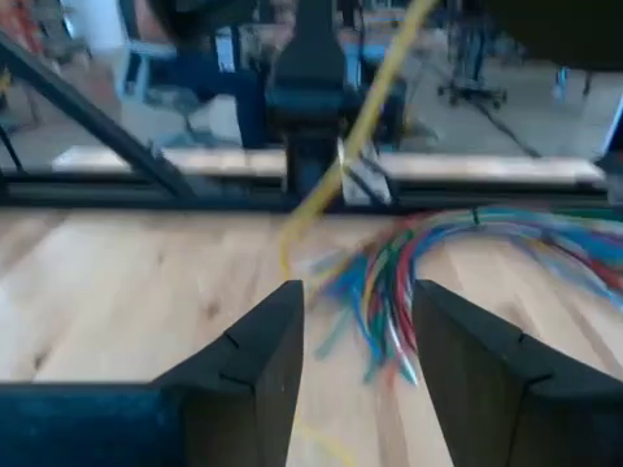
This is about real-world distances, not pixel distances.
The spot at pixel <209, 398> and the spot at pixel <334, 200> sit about 0.416 m from each other.
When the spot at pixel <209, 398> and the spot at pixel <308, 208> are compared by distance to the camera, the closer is the spot at pixel <209, 398>.
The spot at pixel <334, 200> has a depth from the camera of 0.452 m.
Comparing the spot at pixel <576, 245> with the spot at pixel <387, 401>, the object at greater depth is the spot at pixel <576, 245>.
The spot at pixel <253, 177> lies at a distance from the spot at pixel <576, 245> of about 0.343 m.
